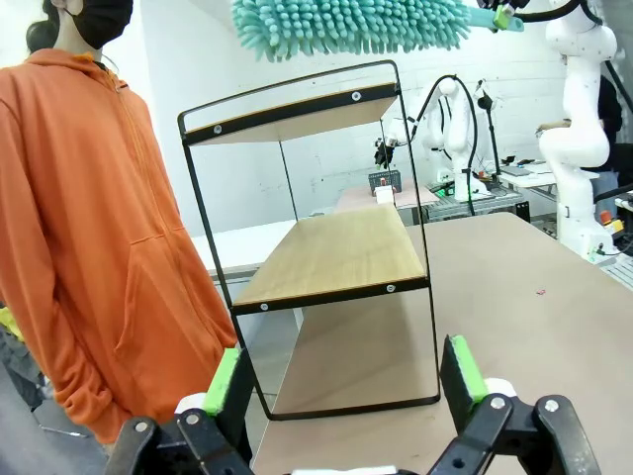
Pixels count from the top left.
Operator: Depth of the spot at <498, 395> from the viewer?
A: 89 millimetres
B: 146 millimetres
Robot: A
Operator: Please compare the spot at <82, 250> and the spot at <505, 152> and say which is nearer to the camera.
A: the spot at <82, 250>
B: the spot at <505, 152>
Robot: A
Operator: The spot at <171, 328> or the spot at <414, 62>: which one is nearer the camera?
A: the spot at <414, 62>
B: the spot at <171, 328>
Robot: B
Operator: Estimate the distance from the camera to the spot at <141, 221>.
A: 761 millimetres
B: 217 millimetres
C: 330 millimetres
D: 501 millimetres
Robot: D
